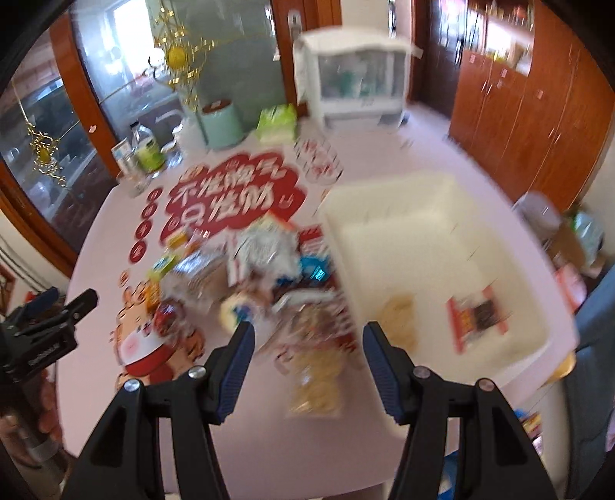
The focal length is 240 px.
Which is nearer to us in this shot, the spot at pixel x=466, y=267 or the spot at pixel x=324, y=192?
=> The spot at pixel x=466, y=267.
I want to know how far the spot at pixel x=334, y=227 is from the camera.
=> About 37.0 centimetres.
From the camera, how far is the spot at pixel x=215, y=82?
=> About 50.7 centimetres.
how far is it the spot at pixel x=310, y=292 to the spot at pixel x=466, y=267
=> About 25.6 centimetres.
